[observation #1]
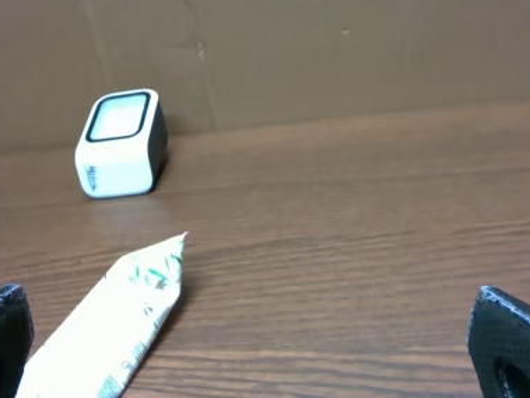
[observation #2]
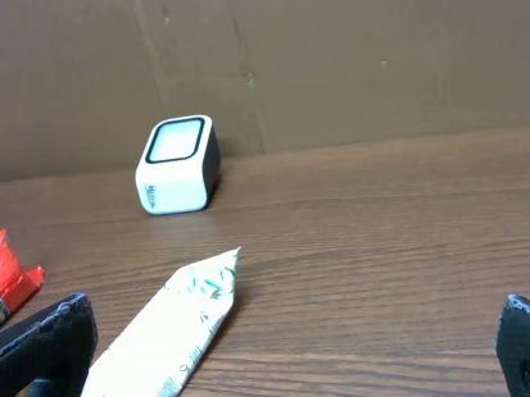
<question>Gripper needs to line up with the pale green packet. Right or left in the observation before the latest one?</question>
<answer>left</answer>
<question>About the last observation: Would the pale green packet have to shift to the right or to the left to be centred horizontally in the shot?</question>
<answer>right</answer>
